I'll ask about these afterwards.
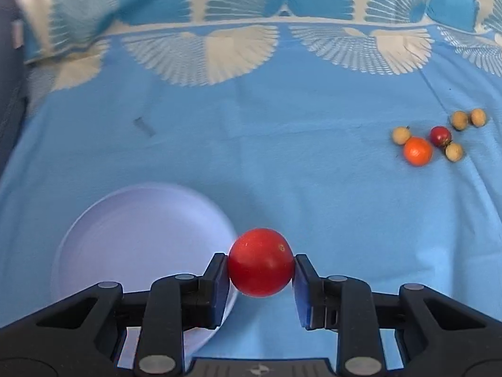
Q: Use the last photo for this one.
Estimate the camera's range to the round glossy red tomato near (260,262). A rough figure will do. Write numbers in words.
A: Thirteen centimetres.
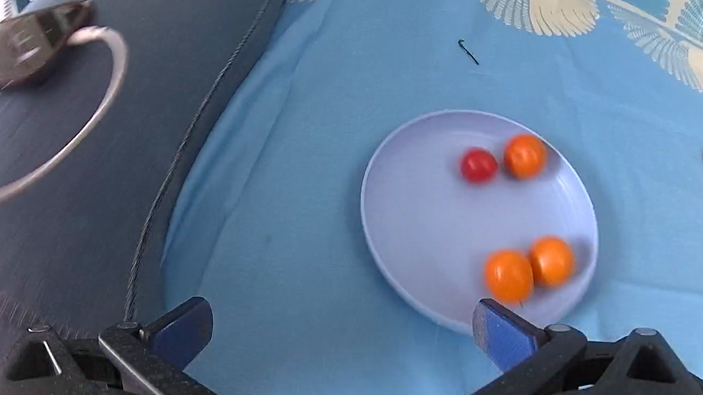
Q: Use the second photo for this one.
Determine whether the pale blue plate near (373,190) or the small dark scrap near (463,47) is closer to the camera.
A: The pale blue plate.
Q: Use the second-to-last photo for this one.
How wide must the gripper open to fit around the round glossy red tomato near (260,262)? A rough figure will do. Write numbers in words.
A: Three centimetres.
